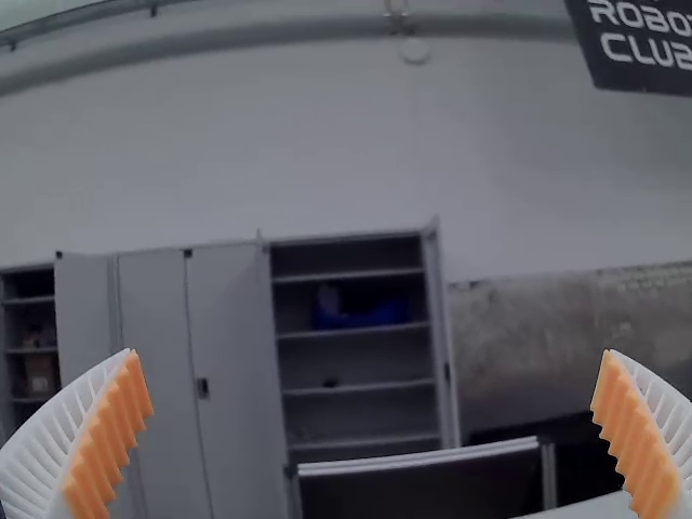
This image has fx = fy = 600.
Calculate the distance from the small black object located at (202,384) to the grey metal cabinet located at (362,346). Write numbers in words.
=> one hundred six centimetres
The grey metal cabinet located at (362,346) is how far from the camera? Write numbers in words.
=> three hundred eighty centimetres
